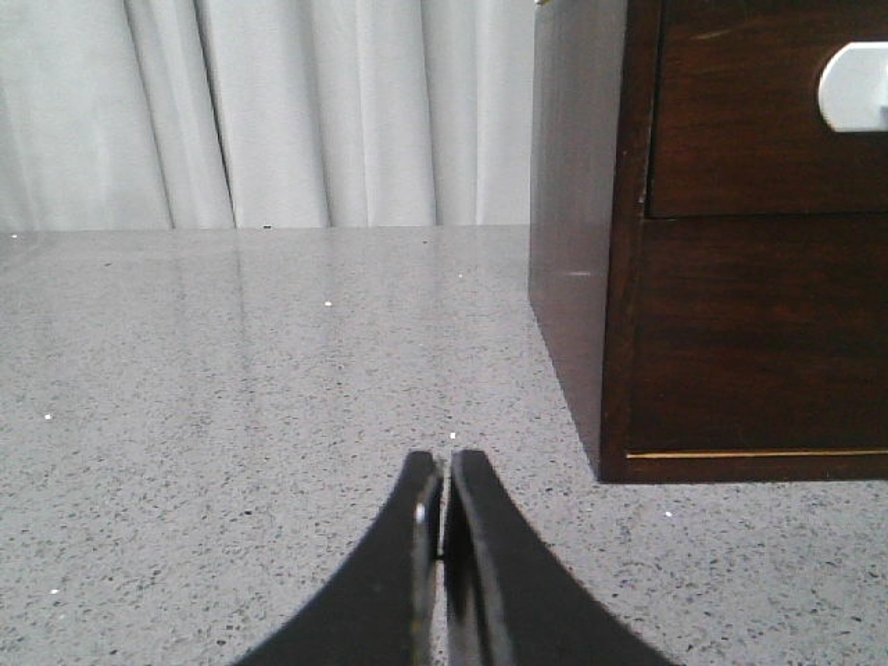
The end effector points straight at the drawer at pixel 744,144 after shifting 4 inches to the right and 2 inches up.
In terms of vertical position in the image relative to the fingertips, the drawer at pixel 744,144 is further up.
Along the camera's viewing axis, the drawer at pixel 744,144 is 10 inches out.
